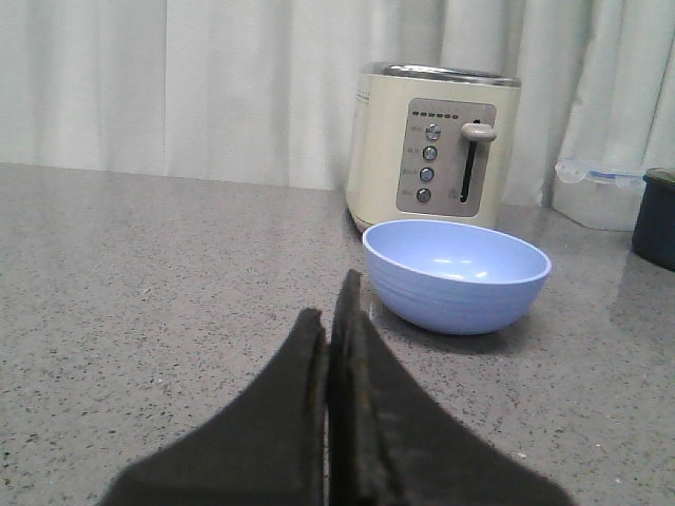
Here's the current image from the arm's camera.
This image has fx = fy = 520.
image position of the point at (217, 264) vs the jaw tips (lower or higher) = higher
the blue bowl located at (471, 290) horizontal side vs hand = right
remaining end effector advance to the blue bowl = 19 centimeters
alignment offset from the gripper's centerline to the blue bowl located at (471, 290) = right by 8 centimeters and down by 7 centimeters
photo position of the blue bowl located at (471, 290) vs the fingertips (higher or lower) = higher
